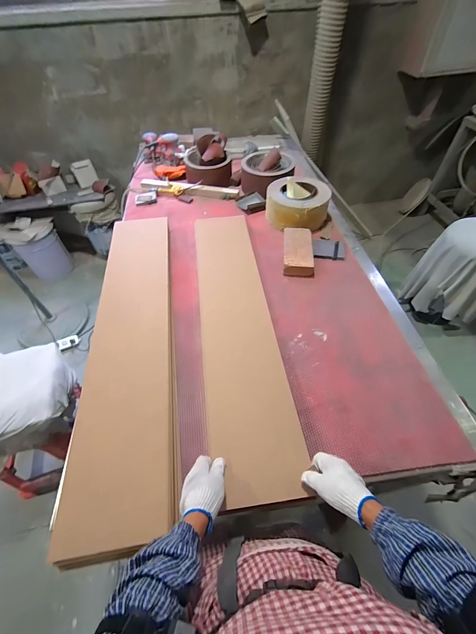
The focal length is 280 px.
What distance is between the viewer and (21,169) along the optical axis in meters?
1.822

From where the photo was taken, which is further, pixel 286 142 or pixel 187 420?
pixel 286 142

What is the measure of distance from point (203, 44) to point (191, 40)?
0.071 metres

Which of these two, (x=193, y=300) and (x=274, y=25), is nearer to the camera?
(x=193, y=300)

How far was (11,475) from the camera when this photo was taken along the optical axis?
1.107 m

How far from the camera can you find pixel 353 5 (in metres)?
1.488

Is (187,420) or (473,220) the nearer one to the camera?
(187,420)

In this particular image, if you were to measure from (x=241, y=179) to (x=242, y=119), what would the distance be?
846 mm

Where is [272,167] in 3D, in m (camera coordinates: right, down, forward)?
(0.152, -0.666, 1.240)

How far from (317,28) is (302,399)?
186.5cm

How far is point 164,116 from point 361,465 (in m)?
2.184

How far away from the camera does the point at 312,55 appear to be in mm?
1546

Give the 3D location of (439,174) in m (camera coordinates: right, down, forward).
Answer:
(1.532, -1.082, 2.125)

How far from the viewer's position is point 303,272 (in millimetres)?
972

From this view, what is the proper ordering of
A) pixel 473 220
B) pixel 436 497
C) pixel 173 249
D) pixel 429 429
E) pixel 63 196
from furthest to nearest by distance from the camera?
pixel 63 196, pixel 473 220, pixel 173 249, pixel 436 497, pixel 429 429

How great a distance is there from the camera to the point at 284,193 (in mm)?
1123

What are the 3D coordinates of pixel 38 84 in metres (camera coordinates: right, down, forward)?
(-1.212, -1.409, 1.692)

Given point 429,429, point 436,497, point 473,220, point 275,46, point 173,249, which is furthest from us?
point 275,46

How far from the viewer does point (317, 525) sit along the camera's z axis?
119.0 centimetres

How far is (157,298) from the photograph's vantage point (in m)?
0.844

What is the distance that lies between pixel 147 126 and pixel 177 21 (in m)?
0.558

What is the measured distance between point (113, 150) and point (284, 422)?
212.8cm

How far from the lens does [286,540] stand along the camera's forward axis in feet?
1.468
